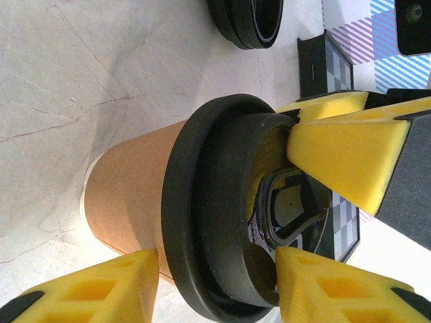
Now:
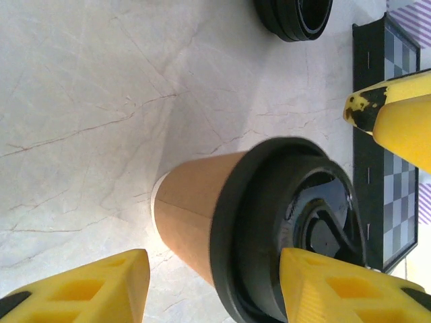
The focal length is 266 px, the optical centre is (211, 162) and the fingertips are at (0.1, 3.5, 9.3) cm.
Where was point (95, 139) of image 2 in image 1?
[30, 147]
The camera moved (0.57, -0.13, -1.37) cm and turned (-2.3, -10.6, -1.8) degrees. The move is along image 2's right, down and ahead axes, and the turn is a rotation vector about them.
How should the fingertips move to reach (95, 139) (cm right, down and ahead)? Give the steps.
In image 1: (30, 147)
Lens distortion: small
Without the rotation = (30, 147) rotated by (2.3, 10.6, 1.8) degrees = (95, 134)
Disparity in y = 134 − 139 = -5 px, too small to triangulate
Depth ≈ 15.2 cm
Right of the camera = (x − centre x) × depth / focal length = (95 − 211) × 15.2 / 266 = -6.6 cm
Down from the camera = (y − centre y) × depth / focal length = (139 − 162) × 15.2 / 266 = -1.3 cm
Offset = (right, down, depth) − fingertips = (-6.6, -1.3, 15.2) − (0.1, 3.5, 9.3) = (-6.7, -4.8, 5.9) cm
Between the fingers? no
